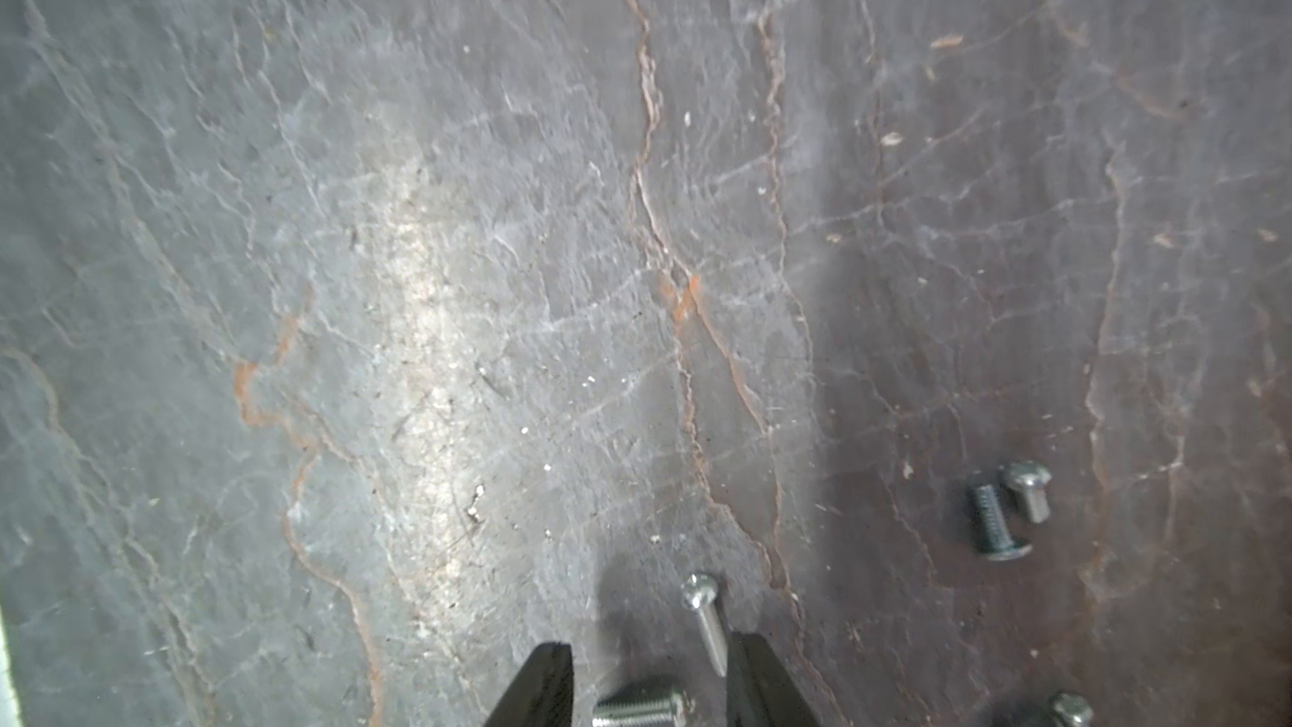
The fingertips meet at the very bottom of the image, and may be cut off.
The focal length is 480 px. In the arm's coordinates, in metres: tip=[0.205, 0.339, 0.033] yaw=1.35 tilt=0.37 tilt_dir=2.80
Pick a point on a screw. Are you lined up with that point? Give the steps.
Screw: at (700, 587)
Spot straight below the gripper: (649, 617)
Gap right in the image ≈ 0.012 m
Gap up in the image ≈ 0.008 m
Image right, in the arm's axes = (cos(yaw), sin(yaw)) = (cos(1.35), sin(1.35)) = (0.219, 0.976)
Image up, in the arm's axes = (-sin(yaw), cos(yaw)) = (-0.976, 0.219)
Move = gap right * image right + gap up * image up = 0.012 * (0.219, 0.976) + 0.008 * (-0.976, 0.219) = (-0.005, 0.013) m
New position = tip + move = (0.205, 0.339) + (-0.005, 0.013) = (0.200, 0.352) m
Distance to move = sqrt((-0.005)^2 + 0.013^2) = 0.014 m
Lined up (within 0.02 m)? 0.014 < 0.02, so yes
